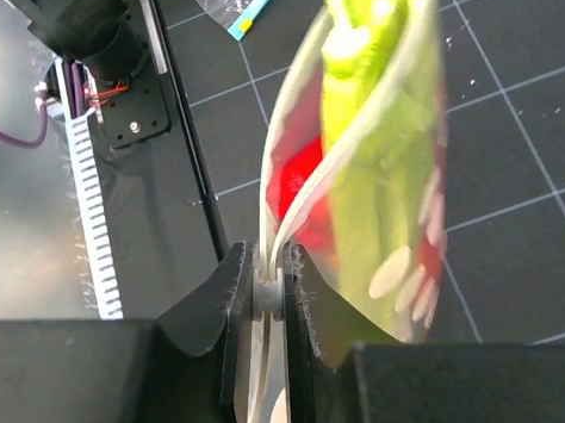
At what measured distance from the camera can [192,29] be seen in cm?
50.2

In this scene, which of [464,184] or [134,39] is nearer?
[464,184]

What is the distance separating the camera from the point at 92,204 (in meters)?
0.47

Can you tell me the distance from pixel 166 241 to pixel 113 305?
0.08m

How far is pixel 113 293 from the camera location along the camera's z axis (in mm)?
449

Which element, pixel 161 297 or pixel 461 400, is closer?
pixel 461 400

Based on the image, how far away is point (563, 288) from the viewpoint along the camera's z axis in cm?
38.0

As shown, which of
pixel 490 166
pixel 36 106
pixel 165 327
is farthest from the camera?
pixel 36 106

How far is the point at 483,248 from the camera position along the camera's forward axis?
398 millimetres

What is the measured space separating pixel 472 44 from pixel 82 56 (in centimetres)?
36.2

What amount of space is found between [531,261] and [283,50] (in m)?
0.30

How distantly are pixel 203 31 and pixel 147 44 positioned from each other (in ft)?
0.20

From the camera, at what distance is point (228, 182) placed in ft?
1.49

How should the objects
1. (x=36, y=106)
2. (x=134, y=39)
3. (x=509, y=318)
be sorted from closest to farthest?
(x=509, y=318), (x=134, y=39), (x=36, y=106)

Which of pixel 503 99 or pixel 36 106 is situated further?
pixel 36 106

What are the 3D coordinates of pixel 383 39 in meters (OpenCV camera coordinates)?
(0.033, -0.056, 0.151)

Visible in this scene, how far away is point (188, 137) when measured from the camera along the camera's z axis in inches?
18.60

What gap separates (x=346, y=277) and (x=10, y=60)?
0.54 metres

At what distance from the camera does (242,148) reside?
0.46 m

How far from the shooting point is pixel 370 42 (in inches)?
5.91

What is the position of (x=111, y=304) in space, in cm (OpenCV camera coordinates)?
(-16.4, 8.9, 44.7)

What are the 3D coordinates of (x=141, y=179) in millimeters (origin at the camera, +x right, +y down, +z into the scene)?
(-143, -33, 471)

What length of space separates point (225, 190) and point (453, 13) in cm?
28.1
